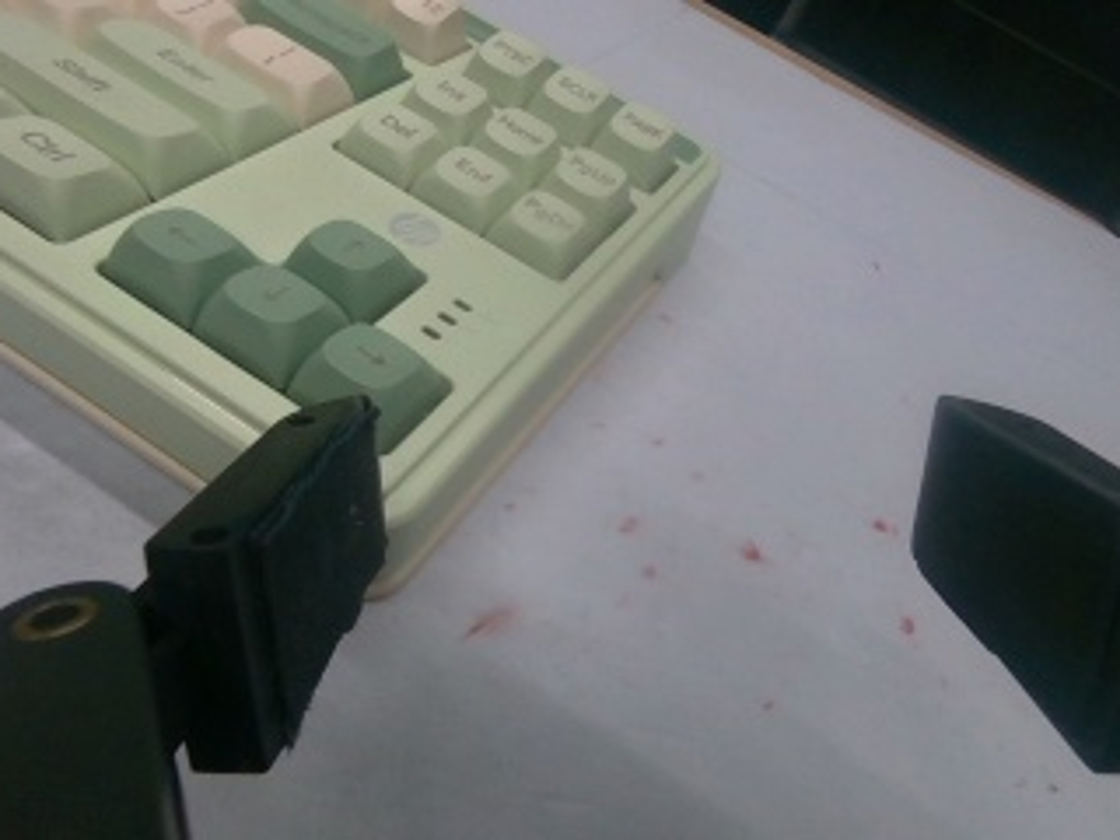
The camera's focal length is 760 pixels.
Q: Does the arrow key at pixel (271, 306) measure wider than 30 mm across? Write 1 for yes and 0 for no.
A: 0
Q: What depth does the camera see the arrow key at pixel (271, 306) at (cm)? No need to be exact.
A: 12 cm
